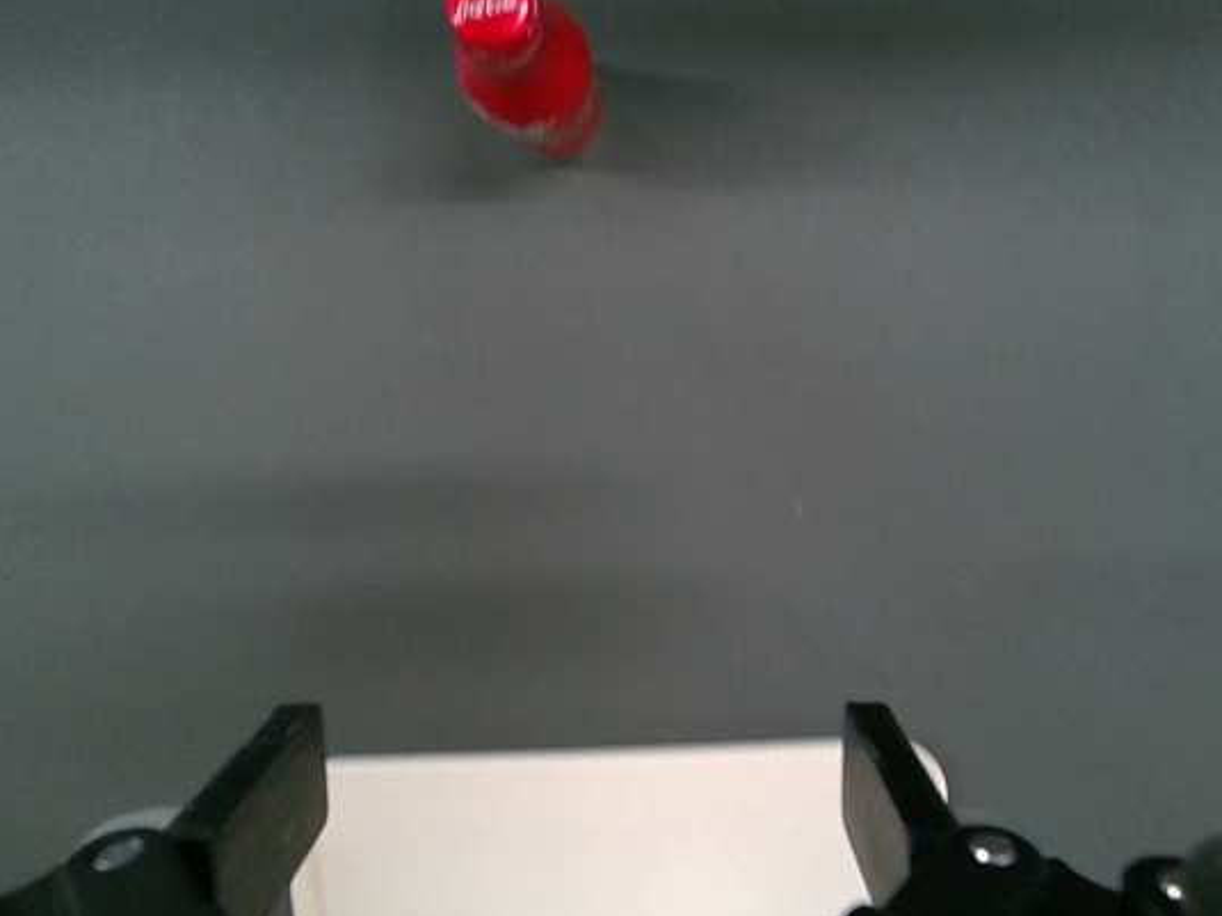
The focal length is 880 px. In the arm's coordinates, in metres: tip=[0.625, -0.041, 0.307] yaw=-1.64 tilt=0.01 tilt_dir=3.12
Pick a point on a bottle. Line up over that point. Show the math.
Bottle: at (524, 62)
Going straight down, the gripper lands at: (613, 431)
Gap right in the image ≈ -0.024 m
Gap up in the image ≈ 0.153 m
Image right, in the arm's axes = (cos(yaw), sin(yaw)) = (cos(-1.64), sin(-1.64)) = (-0.069, -0.998)
Image up, in the arm's axes = (-sin(yaw), cos(yaw)) = (0.998, -0.069)
Move = gap right × image right + gap up × image up = -0.024 × (-0.069, -0.998) + 0.153 × (0.998, -0.069) = (0.154, 0.013) m
Target = tip + move = (0.625, -0.041) + (0.154, 0.013) = (0.779, -0.028) m
Distance to move = √(0.154² + 0.013²) = 0.155 m
Lined up before the move (within 0.02 m)? 0.155 ≥ 0.02, so no
